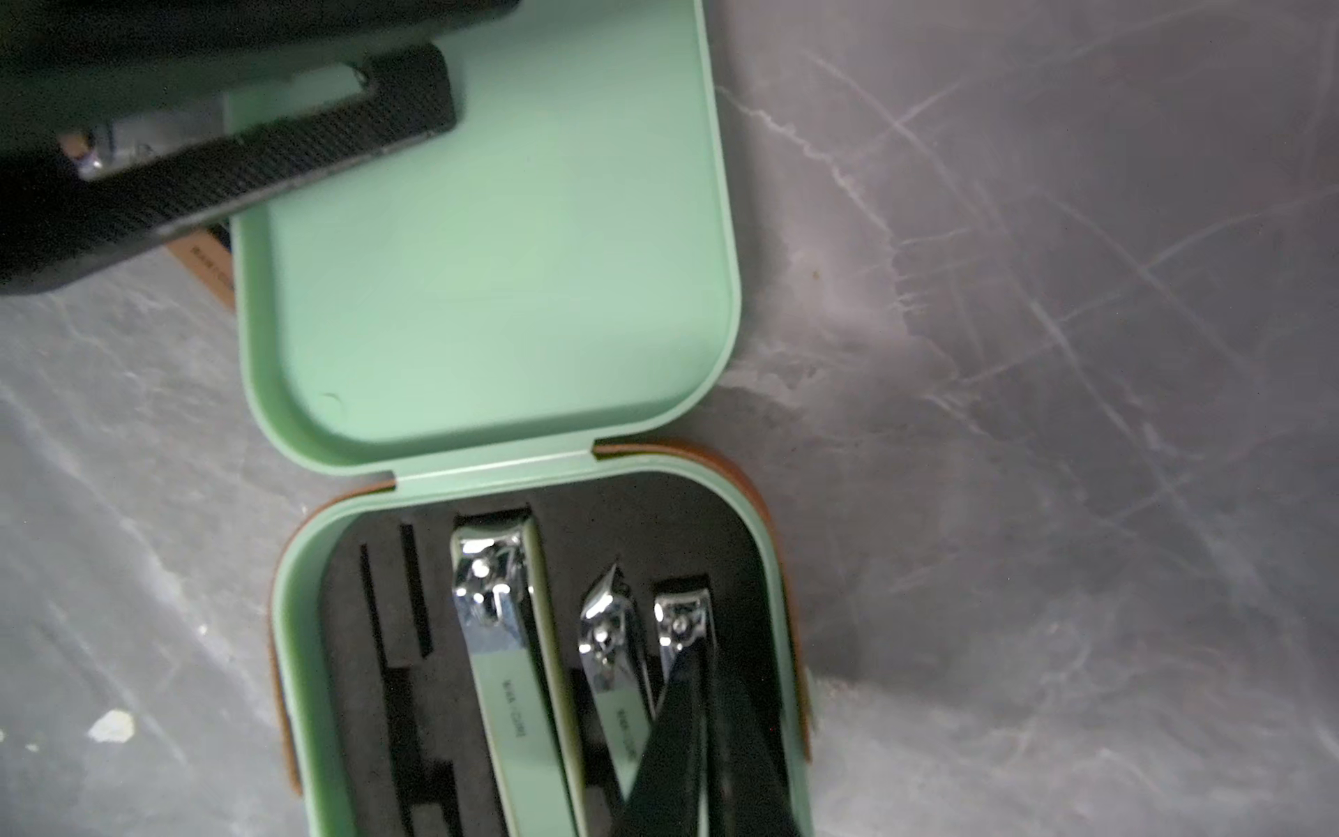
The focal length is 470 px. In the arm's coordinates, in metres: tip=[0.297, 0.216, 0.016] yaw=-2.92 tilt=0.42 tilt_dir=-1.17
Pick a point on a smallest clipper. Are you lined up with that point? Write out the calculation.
Smallest clipper: pixel (680, 617)
Going straight down, the gripper lands at: (685, 655)
Offset right in the picture ≈ 0.000 m
Offset up in the picture ≈ 0.012 m
Picture right, in the arm's axes = (cos(yaw), sin(yaw)) = (cos(-2.92), sin(-2.92)) = (-0.976, -0.220)
Picture up, in the arm's axes = (-sin(yaw), cos(yaw)) = (0.220, -0.976)
Move = offset right × picture right + offset up × picture up = 0.000 × (-0.976, -0.220) + 0.012 × (0.220, -0.976) = (0.003, -0.012) m
New position = tip + move = (0.297, 0.216) + (0.003, -0.012) = (0.300, 0.204) m
Length of the move = √(0.003² + (-0.012)²) = 0.012 m
Lined up (within 0.02 m)? 0.012 < 0.02, so yes
